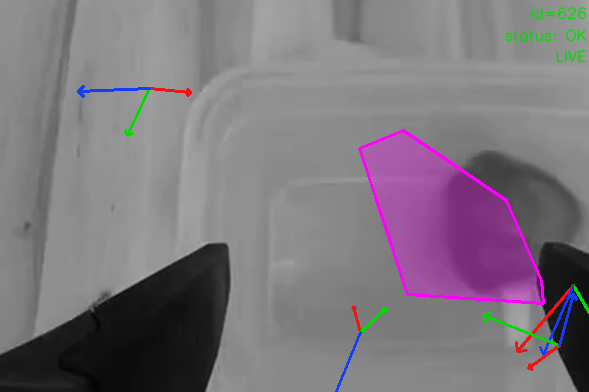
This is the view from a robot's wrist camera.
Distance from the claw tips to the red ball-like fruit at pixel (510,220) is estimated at 117 millimeters.
